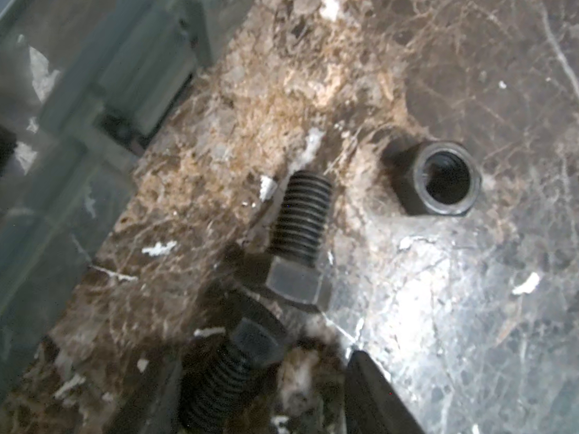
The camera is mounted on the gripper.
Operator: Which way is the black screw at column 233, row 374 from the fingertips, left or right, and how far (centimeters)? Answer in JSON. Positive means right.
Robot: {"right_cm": -0.7}
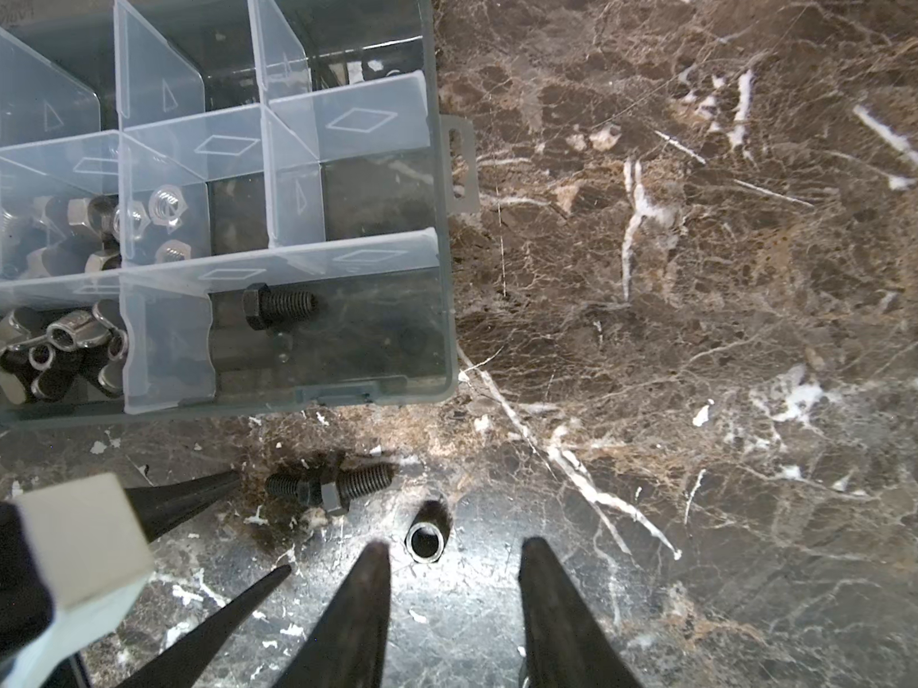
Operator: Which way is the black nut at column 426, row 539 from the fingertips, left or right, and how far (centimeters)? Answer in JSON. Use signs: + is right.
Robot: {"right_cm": -1.7}
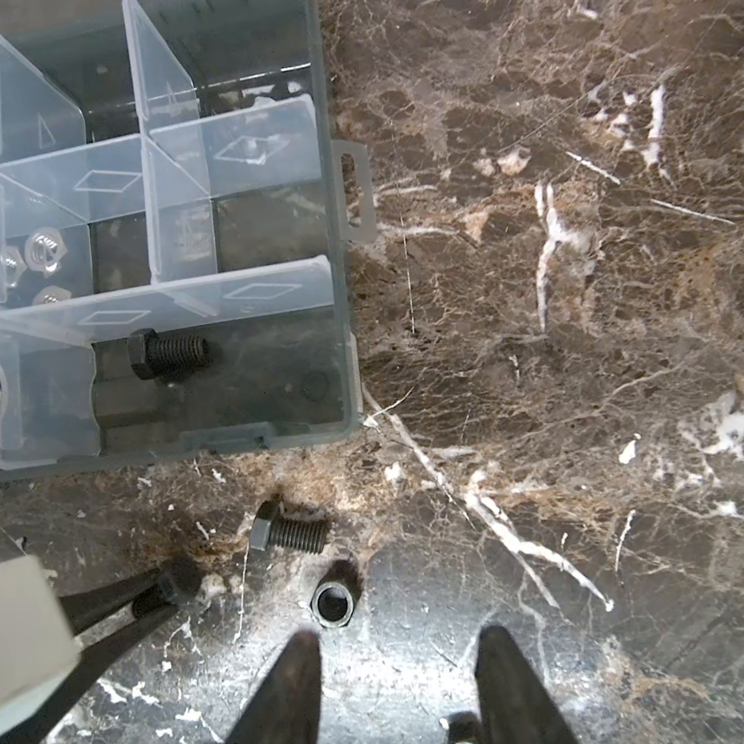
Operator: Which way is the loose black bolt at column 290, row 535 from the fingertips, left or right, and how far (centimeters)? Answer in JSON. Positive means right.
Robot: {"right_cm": -5.3}
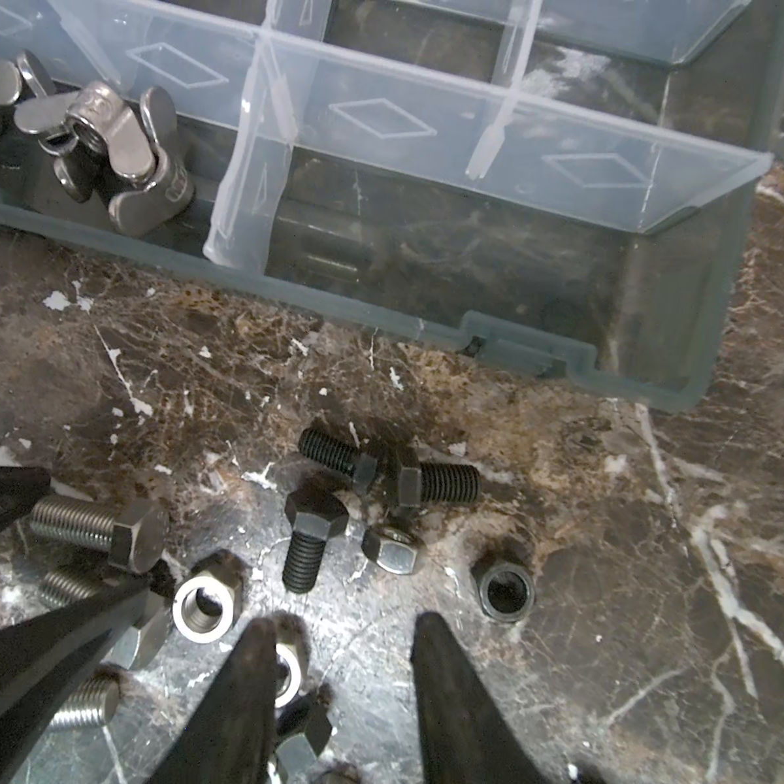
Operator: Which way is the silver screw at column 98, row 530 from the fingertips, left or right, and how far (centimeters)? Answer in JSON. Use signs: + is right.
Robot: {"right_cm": -9.4}
